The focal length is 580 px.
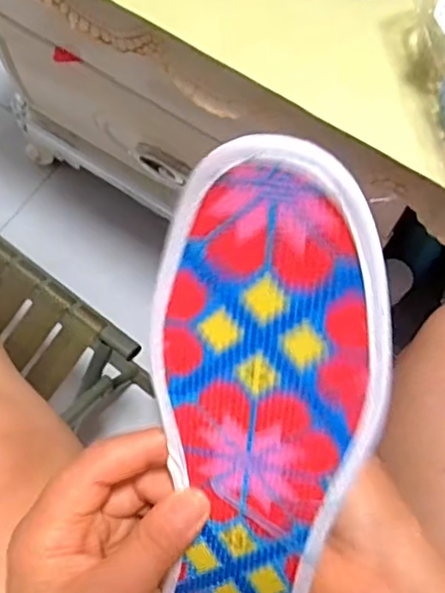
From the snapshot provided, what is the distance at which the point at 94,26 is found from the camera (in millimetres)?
550

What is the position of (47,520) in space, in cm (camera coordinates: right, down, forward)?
(-7.1, 9.1, 23.2)

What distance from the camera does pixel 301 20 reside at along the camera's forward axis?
506 mm

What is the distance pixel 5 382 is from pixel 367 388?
1.422 feet

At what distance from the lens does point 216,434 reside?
22.7cm

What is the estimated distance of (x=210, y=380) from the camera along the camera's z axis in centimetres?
21.9

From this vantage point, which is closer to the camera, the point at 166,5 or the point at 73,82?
the point at 166,5

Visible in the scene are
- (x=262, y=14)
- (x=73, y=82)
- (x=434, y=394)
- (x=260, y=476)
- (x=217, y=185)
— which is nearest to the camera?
(x=217, y=185)

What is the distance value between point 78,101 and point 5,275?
26.0 centimetres

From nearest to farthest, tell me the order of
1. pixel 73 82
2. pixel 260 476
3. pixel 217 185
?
pixel 217 185
pixel 260 476
pixel 73 82

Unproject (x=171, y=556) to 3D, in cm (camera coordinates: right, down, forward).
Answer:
(-2.1, 10.5, 23.2)

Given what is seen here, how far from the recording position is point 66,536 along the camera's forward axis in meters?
0.232

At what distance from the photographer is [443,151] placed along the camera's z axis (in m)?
0.443

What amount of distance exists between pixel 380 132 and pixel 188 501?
343 millimetres

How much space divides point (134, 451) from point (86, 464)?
0.020 meters

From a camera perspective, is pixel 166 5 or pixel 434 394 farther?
pixel 166 5

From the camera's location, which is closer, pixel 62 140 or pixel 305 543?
pixel 305 543

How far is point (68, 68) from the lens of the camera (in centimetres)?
72.0

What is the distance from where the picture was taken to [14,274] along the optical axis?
66.6 cm

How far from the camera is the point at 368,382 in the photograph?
20.0 cm

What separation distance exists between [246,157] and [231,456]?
116 mm

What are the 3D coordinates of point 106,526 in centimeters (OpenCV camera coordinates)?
(-5.1, 10.2, 25.3)

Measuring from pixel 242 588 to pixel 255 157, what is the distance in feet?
0.583
